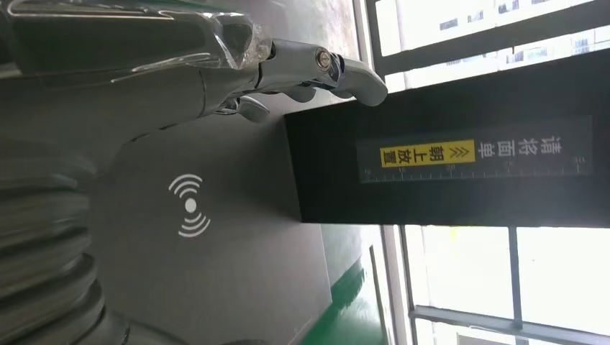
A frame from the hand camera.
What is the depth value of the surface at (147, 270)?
About 21.9 cm
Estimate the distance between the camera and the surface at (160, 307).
About 22.5 cm
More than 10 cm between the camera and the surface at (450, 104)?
Yes
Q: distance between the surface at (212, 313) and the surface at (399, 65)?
About 253.3 cm
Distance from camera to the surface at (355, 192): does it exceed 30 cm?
Yes
